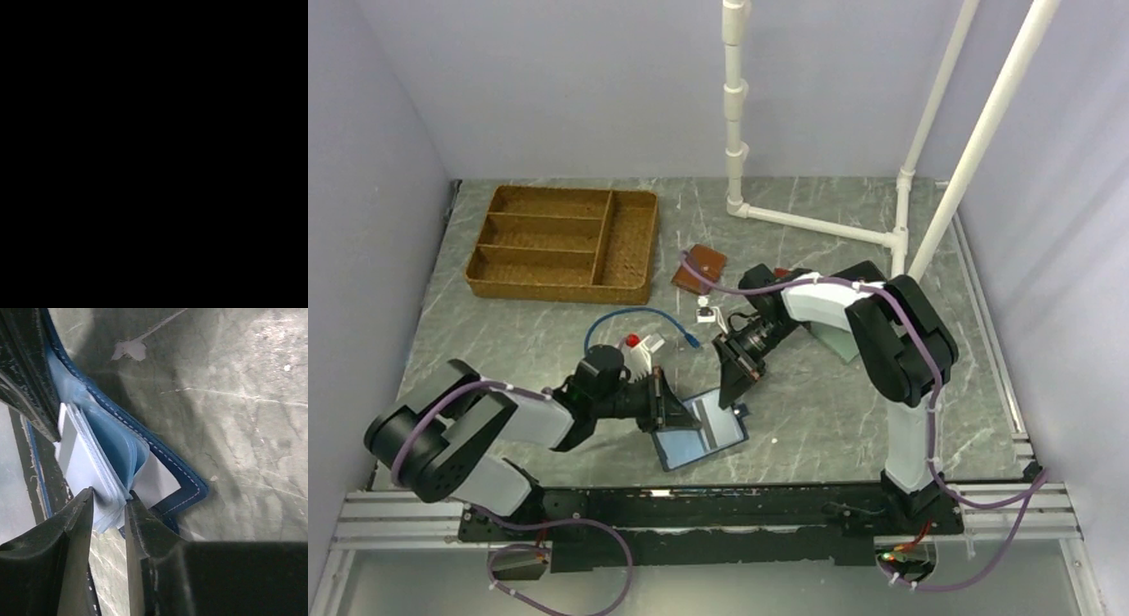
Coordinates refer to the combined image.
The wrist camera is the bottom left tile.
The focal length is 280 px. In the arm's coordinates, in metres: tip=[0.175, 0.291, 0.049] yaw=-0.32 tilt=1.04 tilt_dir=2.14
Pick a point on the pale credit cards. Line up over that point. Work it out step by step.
Pale credit cards: at (88, 459)
Spot straight below the gripper: (158, 480)
Offset right in the image ~ -0.003 m
Offset up in the image ~ 0.022 m
Image right, in the arm's axes = (cos(yaw), sin(yaw)) = (cos(-0.32), sin(-0.32)) = (0.949, -0.315)
Image up, in the arm's axes = (-sin(yaw), cos(yaw)) = (0.315, 0.949)
Move = offset right * image right + offset up * image up = -0.003 * (0.949, -0.315) + 0.022 * (0.315, 0.949) = (0.004, 0.022) m
Target = tip + move = (0.175, 0.291) + (0.004, 0.022) = (0.179, 0.313) m
Length of the move = sqrt(0.004**2 + 0.022**2) = 0.022 m
Lined up already (within 0.02 m)? 0.022 >= 0.02, so no
